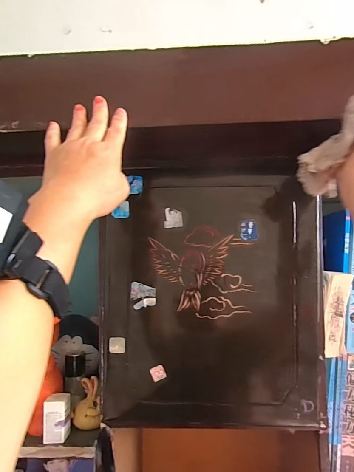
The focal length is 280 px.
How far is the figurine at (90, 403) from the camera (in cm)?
50.2
